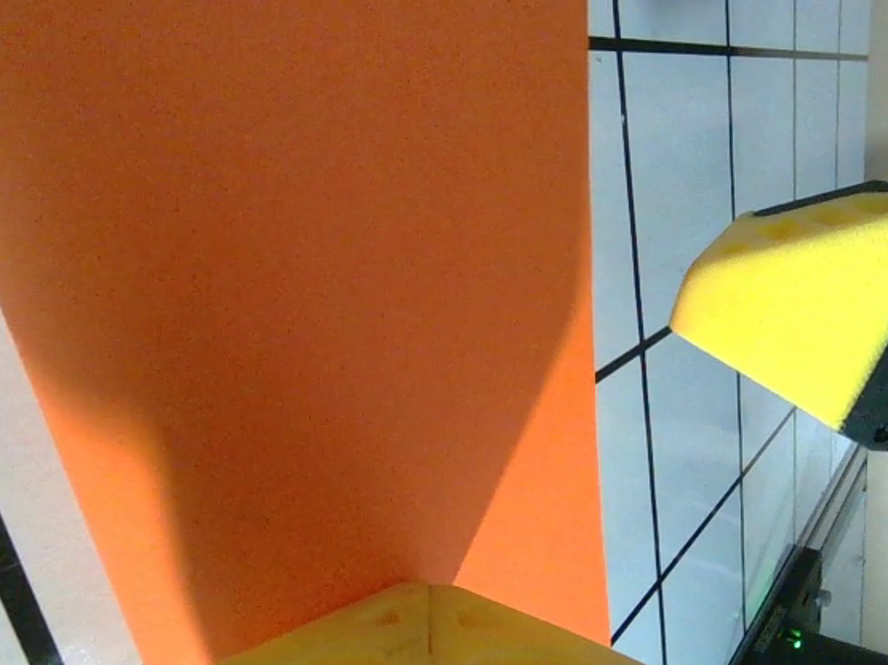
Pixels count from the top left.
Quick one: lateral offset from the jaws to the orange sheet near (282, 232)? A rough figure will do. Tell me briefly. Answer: That's 2 centimetres to the left.
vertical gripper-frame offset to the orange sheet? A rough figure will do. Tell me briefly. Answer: I'd say 5 centimetres up.
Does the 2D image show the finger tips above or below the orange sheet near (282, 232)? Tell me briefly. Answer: In the 2D image, the finger tips are below the orange sheet near (282, 232).
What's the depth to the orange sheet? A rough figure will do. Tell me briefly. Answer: 8 centimetres or so.
